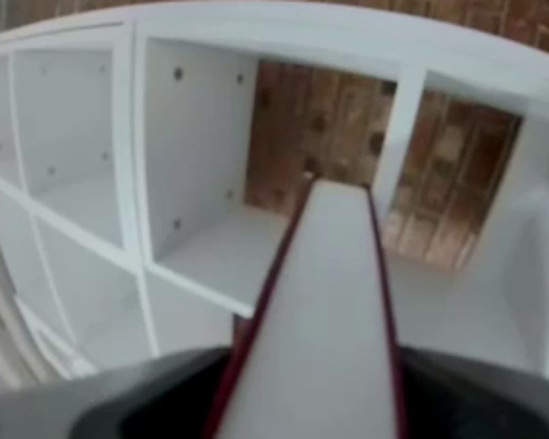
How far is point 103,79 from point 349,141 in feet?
1.649

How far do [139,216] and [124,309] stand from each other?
1.939ft

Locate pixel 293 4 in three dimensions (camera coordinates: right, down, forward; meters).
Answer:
(0.011, -0.147, 0.170)

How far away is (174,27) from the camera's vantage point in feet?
0.705

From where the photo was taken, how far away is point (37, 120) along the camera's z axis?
0.424 m

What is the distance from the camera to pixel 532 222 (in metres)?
0.325

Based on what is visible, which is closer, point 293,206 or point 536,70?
point 536,70

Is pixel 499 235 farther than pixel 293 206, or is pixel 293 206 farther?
pixel 293 206

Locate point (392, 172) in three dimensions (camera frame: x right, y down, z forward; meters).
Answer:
(0.081, -0.033, 0.188)

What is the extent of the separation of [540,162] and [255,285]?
418mm

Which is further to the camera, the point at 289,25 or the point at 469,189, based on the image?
the point at 469,189

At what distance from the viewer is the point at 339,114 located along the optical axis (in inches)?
18.89

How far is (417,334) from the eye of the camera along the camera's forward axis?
0.284 m

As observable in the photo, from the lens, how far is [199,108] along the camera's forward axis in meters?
0.335

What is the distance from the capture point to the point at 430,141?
0.433 metres

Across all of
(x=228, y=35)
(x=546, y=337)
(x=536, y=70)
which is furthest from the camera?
(x=546, y=337)

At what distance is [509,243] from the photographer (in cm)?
35.7

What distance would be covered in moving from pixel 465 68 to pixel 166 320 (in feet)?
1.582

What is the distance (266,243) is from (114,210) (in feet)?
0.843

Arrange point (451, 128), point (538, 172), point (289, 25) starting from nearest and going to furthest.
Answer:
point (289, 25), point (538, 172), point (451, 128)

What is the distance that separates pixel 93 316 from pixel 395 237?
751mm

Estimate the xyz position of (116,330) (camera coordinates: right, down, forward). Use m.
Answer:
(-0.427, 0.296, 0.711)

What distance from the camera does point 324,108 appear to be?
487mm
